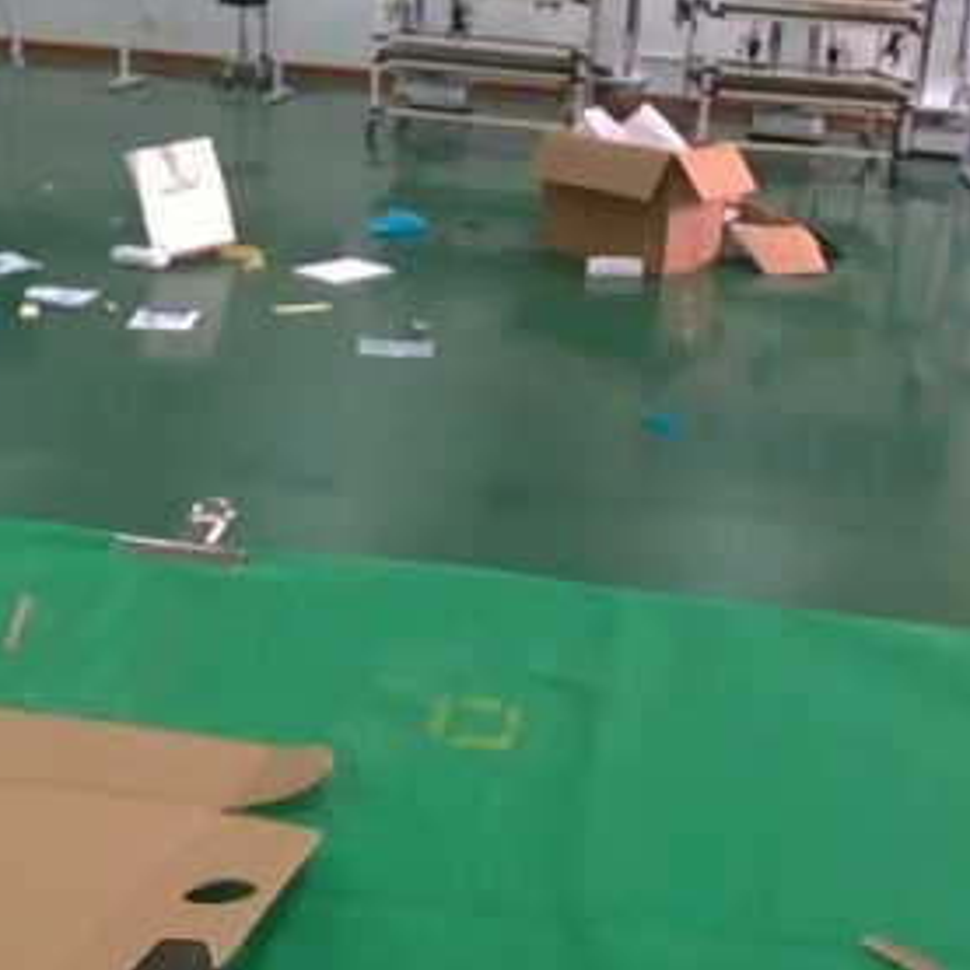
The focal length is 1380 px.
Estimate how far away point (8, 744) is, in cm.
58.1
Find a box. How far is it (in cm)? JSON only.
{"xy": [618, 201], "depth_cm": 425.6}
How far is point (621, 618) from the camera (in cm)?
73.9
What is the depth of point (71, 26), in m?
6.01
